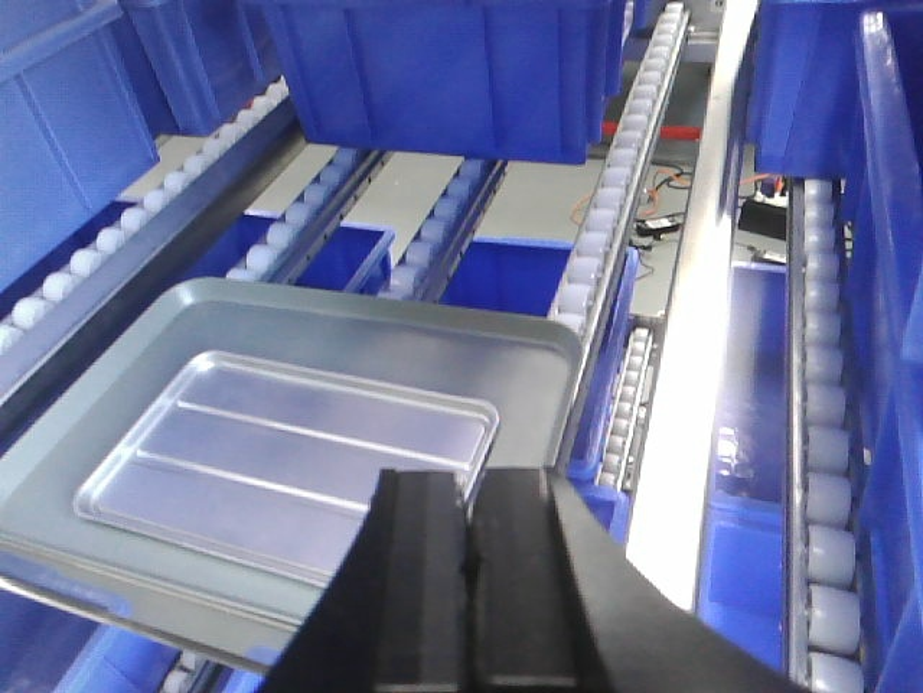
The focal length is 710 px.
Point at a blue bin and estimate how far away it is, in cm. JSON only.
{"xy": [482, 78], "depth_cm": 66.4}
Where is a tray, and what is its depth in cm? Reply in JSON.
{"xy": [228, 609], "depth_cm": 37.1}
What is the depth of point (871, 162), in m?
0.371
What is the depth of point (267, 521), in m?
0.407
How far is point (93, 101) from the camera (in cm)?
66.8
